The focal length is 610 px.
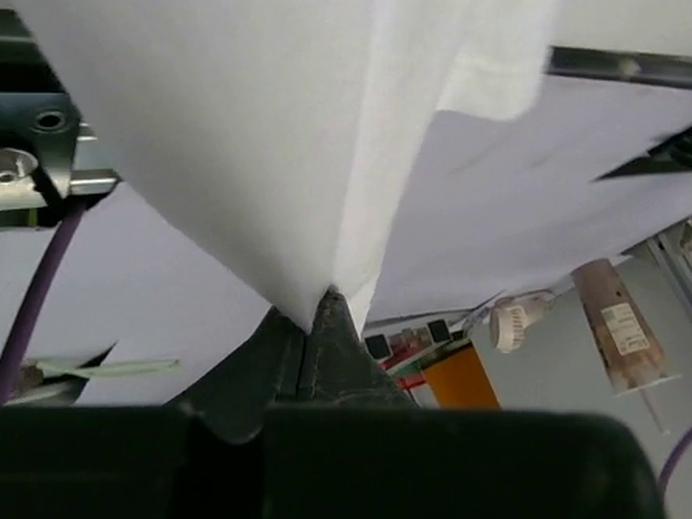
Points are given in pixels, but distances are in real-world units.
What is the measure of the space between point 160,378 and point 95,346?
0.528 feet

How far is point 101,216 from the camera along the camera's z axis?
0.878 feet

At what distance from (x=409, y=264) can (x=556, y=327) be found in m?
0.652

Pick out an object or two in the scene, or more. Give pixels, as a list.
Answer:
- white cloth [257,59]

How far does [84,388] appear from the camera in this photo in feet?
1.767

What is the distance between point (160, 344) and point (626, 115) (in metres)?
0.389

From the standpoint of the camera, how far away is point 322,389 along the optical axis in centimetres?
8.6

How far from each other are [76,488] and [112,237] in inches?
10.89

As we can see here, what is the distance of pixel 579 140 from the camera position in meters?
0.375

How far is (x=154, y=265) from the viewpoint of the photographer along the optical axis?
0.338 meters

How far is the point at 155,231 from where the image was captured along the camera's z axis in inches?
11.72

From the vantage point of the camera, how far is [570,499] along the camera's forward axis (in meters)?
0.032

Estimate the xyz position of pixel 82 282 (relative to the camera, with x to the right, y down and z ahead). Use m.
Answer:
(-0.144, 0.013, 0.330)

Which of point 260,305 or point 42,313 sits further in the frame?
point 260,305

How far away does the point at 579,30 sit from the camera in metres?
0.265

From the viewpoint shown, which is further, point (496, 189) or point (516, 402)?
point (516, 402)

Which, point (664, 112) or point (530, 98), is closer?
point (530, 98)

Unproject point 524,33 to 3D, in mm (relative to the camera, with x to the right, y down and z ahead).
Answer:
(70, -89, 235)
